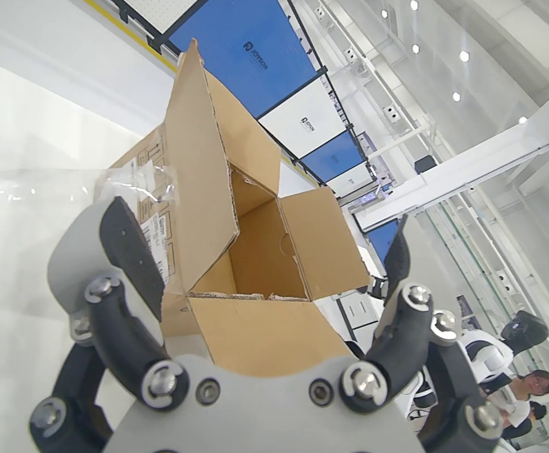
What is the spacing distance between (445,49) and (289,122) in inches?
192.72

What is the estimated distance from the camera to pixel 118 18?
1751mm

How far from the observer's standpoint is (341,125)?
3.667 metres

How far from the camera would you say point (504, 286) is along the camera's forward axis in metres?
6.056

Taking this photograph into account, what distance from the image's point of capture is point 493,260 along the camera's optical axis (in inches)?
243.86

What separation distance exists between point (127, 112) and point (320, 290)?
163.1 cm

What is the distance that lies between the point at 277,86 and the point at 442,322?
10.320ft

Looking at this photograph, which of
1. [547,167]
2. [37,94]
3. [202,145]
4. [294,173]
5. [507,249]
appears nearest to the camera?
[202,145]

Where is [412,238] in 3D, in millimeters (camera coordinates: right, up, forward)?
(55, -5, 109)

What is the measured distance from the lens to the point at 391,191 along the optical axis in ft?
18.629

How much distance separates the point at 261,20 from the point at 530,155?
5.297 meters

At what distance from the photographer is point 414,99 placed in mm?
6510

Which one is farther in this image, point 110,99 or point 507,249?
point 507,249

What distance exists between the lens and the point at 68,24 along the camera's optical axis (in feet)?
4.372

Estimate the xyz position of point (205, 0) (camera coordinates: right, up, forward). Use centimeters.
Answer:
(-53.4, 174.3, 186.1)

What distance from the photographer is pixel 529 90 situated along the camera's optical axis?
14.718 ft

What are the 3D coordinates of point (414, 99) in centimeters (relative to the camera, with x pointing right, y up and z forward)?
(352.5, 319.5, 652.6)

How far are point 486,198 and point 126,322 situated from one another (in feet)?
25.394

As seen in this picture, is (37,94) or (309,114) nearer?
(37,94)

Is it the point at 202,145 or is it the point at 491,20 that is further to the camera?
the point at 491,20

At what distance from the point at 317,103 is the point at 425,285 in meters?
3.477

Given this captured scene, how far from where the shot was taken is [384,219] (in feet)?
18.909

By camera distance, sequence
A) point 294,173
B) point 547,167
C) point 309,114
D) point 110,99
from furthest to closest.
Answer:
point 547,167, point 294,173, point 309,114, point 110,99
